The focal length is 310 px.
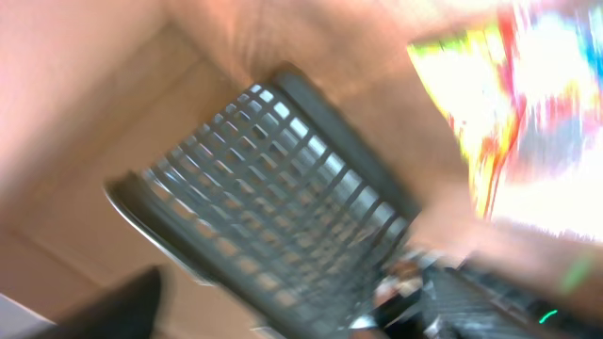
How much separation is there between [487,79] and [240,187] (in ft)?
0.95

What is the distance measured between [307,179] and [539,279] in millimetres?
316

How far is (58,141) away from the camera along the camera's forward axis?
720 mm

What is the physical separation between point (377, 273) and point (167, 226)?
29.6 cm

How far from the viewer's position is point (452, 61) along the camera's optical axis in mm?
214

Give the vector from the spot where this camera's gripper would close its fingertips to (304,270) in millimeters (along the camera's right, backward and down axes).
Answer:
(8, -320, 104)

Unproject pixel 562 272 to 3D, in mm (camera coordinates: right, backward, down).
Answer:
(283, -326, 112)

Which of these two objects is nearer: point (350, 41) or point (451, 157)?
point (350, 41)

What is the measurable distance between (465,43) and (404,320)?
294mm

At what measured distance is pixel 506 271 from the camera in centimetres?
43.6

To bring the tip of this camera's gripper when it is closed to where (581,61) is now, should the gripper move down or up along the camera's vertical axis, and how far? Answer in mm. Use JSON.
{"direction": "up", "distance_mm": 89}

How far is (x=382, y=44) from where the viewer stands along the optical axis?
25.4 centimetres

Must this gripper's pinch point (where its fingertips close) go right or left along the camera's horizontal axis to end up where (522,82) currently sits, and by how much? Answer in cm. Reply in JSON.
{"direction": "right", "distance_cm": 13.8}

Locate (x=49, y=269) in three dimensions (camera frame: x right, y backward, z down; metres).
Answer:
(-0.616, -0.748, 0.251)

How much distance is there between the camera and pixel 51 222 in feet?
2.43

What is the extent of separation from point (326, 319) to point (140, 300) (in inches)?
15.51

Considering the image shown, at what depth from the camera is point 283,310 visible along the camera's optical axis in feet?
1.31

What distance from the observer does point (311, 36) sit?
327mm

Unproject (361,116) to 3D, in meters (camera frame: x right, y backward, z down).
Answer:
(0.079, -0.388, -0.066)

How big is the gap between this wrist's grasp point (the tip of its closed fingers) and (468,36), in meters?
0.18

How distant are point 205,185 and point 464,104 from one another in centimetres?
29.5

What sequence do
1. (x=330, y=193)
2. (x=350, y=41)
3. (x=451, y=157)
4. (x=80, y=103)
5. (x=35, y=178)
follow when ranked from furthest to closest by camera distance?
1. (x=35, y=178)
2. (x=80, y=103)
3. (x=330, y=193)
4. (x=451, y=157)
5. (x=350, y=41)

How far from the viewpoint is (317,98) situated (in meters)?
0.44

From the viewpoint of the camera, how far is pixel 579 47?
14.9cm

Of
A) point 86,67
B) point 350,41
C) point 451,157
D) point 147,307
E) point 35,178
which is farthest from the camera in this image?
point 35,178

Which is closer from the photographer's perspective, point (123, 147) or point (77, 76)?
point (77, 76)

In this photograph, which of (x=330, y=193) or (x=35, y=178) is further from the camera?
(x=35, y=178)
